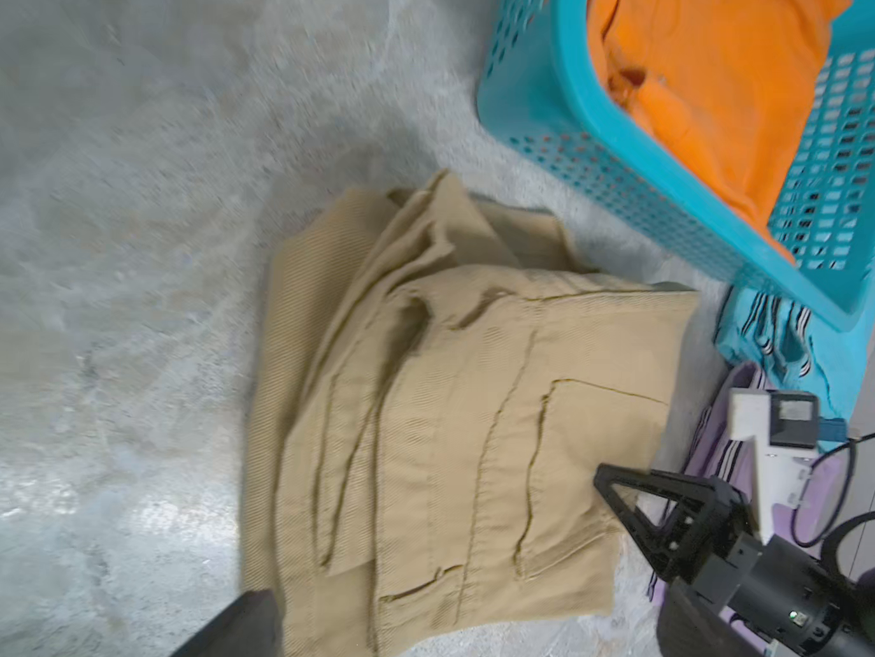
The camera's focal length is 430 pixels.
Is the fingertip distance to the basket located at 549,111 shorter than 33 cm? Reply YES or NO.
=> YES
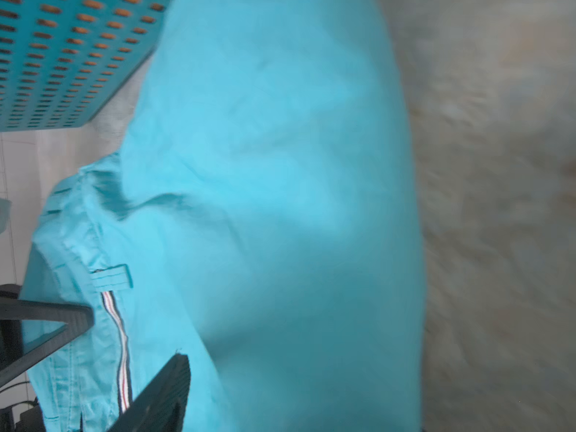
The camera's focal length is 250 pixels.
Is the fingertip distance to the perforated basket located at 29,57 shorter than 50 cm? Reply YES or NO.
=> YES
